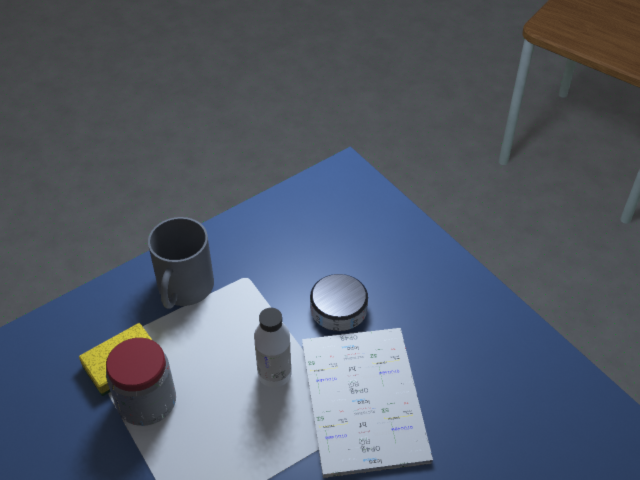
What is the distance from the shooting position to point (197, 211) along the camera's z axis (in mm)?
2416

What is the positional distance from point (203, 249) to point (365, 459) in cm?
36.8

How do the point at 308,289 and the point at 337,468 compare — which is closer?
the point at 337,468

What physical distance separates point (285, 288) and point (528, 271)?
1.12 metres

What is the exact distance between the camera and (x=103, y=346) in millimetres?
1222

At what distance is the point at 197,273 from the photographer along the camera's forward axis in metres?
1.26

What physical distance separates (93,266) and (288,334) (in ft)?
4.15

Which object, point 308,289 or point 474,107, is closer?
point 308,289

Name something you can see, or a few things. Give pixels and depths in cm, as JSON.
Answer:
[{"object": "jar", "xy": [140, 381], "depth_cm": 109.9}, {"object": "bottle", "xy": [272, 349], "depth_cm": 113.9}]

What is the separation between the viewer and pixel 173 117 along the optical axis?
2.67m

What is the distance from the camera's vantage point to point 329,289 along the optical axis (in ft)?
4.20

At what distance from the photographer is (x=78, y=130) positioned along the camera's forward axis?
2.63 m

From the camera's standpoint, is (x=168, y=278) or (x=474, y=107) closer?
(x=168, y=278)

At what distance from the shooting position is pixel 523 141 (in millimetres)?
2603

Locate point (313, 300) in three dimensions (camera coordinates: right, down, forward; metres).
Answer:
(-0.009, 0.088, 1.266)

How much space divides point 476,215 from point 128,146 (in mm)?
1036

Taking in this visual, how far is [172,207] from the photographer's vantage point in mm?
2426

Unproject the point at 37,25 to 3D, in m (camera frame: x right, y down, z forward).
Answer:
(-0.965, -0.733, 2.985)
